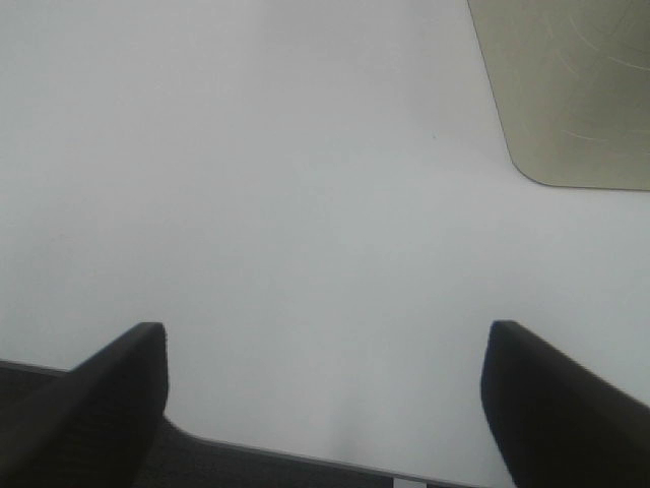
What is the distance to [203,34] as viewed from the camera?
1.596 feet

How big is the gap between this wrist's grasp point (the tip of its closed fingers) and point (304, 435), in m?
0.206

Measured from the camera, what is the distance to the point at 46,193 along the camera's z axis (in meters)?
0.379

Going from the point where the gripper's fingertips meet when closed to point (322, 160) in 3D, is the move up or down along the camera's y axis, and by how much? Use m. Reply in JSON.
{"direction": "up", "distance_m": 0.086}

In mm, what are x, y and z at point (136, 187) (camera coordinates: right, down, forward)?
(-143, -30, 388)

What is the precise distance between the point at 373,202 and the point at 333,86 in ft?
0.426

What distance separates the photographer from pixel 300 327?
33.9 cm

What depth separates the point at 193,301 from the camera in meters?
0.343

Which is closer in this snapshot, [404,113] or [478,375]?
[478,375]

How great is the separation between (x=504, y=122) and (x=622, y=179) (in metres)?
0.103

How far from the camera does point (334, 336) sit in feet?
1.108

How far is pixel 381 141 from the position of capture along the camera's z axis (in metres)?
0.432

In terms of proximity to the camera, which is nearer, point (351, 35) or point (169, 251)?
point (169, 251)

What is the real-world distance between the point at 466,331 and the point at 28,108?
0.386 m

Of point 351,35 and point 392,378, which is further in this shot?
point 351,35

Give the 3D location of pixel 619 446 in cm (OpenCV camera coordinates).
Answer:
(4.1, 3.1, 7.2)

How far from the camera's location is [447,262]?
0.374 m

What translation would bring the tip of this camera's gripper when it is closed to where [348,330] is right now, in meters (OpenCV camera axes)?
(0.016, 0.039, 0.220)

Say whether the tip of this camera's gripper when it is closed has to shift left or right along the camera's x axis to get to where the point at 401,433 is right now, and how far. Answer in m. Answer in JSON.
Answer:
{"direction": "right", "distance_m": 0.046}

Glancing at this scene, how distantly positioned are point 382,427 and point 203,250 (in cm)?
16.9

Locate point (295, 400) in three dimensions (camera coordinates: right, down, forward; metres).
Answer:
(-0.019, 0.107, 0.314)

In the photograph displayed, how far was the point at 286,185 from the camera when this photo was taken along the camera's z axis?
15.75 inches

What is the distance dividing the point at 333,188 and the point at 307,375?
0.489 feet

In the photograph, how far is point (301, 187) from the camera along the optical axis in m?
0.400

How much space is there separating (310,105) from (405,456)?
11.41 inches
